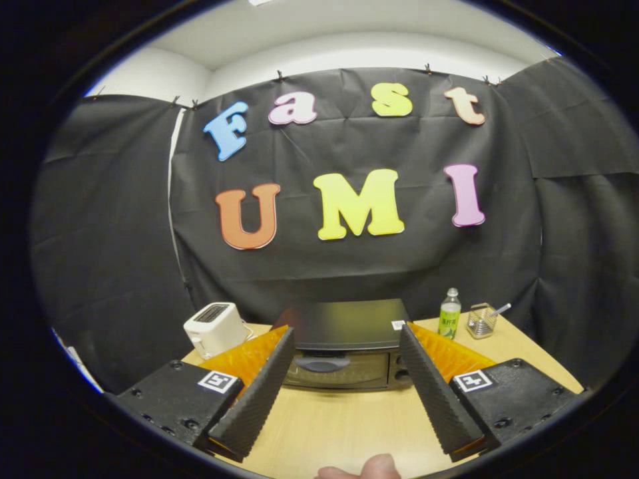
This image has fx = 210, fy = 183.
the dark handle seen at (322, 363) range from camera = 0.338 meters
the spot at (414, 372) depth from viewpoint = 0.090 meters
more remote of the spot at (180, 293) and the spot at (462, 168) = The spot at (180, 293)
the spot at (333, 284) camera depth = 0.828 meters
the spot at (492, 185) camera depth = 0.716 meters
